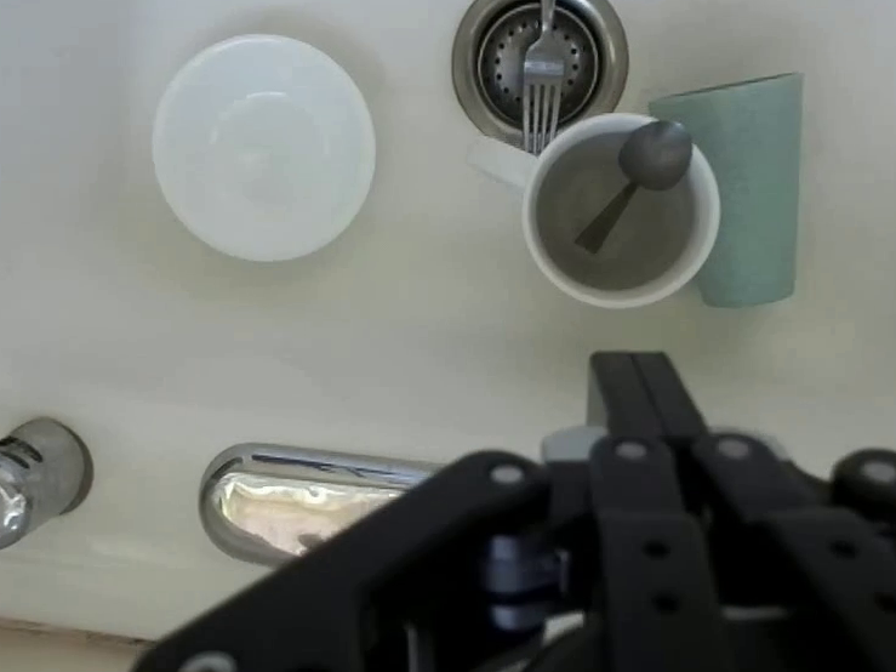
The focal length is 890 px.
[request] Is the white mug lost if only the left half of the frame is kept?
(1) no
(2) yes
[reply] (2)
[request] Which side edge of the image, right or left, would the white mug reach if pushed sideways along the longest route out?
(1) right
(2) left
[reply] (2)
[request] Trimming the picture strip by strip from its bottom, does the white mug survive longer than the green cup?
(1) no
(2) yes
[reply] (1)
